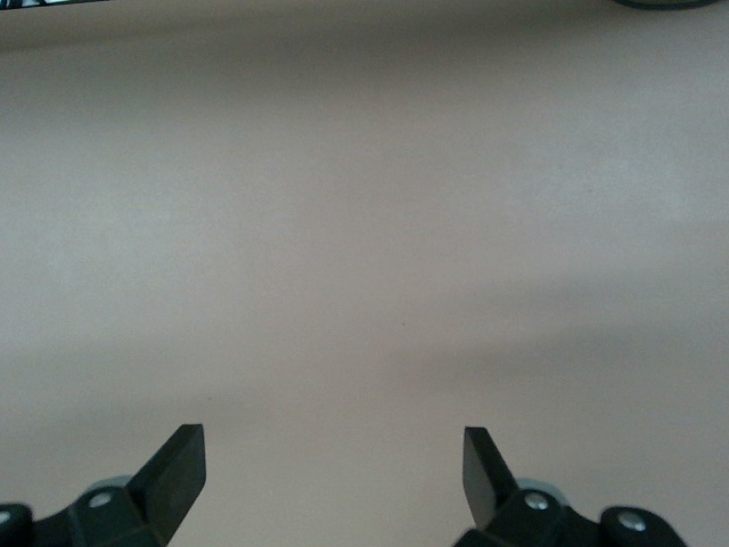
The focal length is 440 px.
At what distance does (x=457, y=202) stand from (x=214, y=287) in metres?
0.28

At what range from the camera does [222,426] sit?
484mm

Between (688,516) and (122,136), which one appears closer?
(122,136)

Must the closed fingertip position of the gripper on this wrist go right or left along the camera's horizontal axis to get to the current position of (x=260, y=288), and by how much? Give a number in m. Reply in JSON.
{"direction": "left", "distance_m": 0.104}

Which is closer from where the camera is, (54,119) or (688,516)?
(54,119)

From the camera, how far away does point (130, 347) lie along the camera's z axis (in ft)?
1.56

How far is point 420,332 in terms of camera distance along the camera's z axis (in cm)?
48.0

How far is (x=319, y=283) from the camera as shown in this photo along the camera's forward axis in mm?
474

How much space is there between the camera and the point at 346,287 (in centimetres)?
47.5

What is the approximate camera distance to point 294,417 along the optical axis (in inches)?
19.07

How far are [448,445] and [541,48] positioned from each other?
1.441 ft

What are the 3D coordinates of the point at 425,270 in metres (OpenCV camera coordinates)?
(0.062, -0.005, 0.475)

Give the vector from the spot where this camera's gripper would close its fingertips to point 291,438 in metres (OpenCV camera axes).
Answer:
(-0.074, 0.120, 0.322)

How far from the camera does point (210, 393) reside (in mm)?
481

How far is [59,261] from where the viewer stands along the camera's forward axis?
468mm

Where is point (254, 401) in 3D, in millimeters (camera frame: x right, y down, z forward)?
(-124, 139, 482)

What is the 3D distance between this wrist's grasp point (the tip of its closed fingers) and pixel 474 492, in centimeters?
5.4

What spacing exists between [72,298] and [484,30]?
20.60 inches

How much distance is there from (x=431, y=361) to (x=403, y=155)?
0.22 metres

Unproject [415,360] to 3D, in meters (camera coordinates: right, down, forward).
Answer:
(0.052, 0.093, 0.482)

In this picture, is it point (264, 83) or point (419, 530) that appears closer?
point (264, 83)

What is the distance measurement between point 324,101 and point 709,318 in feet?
1.58

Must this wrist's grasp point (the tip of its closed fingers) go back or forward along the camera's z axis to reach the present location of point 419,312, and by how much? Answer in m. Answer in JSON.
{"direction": "forward", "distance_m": 0.315}

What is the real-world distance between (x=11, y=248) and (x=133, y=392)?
20.0 centimetres

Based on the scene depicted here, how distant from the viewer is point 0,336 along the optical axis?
0.47 meters
